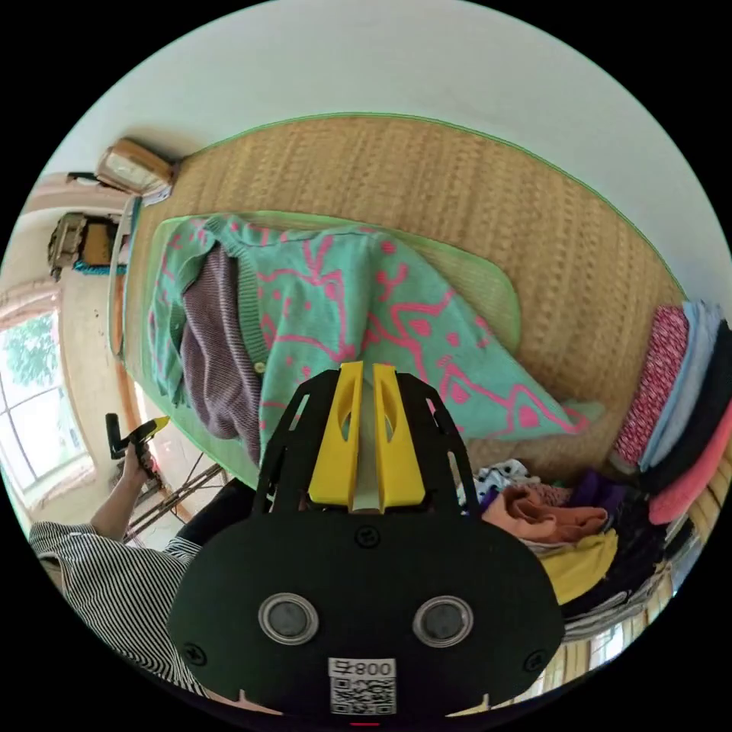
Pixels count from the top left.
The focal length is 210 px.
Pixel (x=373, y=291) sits 0.295 m from the camera.
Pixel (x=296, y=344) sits 0.316 m from the camera.
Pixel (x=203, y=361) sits 0.410 m from the camera.
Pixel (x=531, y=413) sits 0.251 m from the camera.
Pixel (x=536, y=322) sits 0.258 m from the camera.
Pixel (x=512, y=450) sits 0.314 m from the camera.
